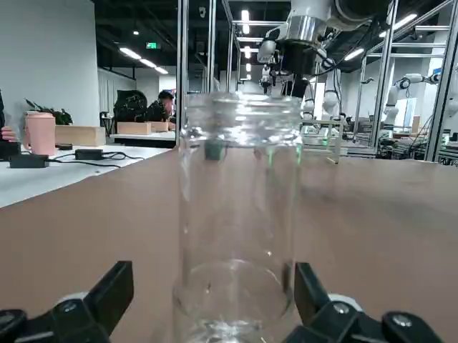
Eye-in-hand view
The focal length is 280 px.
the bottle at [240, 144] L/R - right
